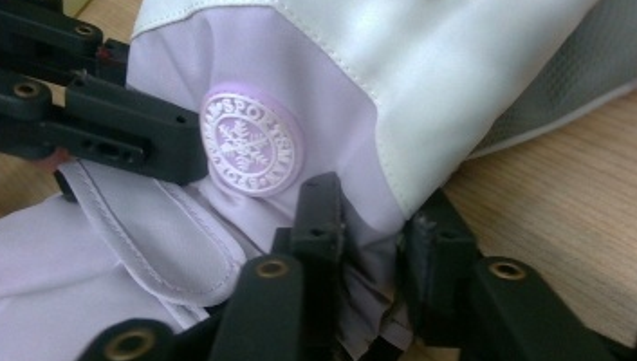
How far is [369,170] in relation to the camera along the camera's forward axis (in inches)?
3.36

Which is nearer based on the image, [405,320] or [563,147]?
[405,320]

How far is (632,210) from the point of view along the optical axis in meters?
0.10

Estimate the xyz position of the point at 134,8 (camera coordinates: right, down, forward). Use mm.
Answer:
(-100, -93, 216)

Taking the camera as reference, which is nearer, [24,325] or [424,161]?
[424,161]

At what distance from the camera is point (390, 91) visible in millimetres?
81

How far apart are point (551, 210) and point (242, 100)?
9.0 centimetres

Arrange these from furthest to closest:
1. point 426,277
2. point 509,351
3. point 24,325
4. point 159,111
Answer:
point 24,325 → point 159,111 → point 426,277 → point 509,351

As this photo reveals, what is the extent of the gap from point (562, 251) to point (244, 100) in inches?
3.66

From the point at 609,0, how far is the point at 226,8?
0.09 meters

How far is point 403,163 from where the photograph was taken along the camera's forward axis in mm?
82

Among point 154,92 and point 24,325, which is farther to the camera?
point 24,325

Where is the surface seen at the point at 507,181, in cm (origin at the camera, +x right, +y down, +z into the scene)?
(5.7, 0.0, 11.6)

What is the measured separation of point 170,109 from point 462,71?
68 millimetres

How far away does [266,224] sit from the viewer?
9.5 centimetres

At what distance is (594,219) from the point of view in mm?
105

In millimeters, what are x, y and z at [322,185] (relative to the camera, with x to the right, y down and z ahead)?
(1, 1, 89)

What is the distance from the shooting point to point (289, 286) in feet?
0.20

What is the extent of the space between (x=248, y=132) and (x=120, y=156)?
0.104 feet

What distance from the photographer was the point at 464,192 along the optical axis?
0.394 ft

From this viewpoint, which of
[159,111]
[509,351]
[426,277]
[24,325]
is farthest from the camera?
[24,325]

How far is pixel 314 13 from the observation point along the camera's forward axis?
0.266ft
